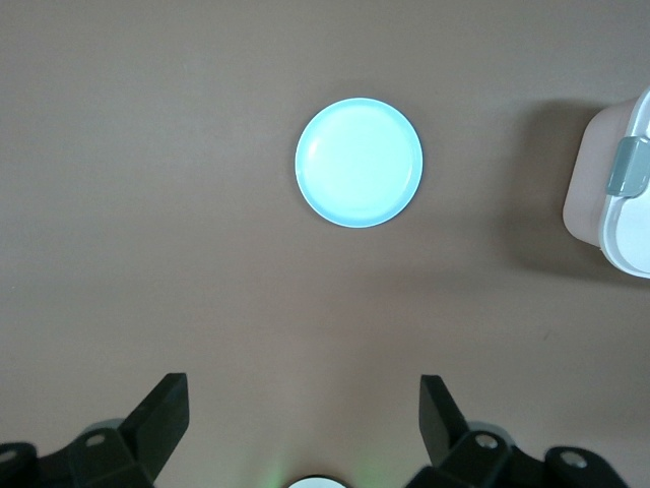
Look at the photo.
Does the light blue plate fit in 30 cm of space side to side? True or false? True.
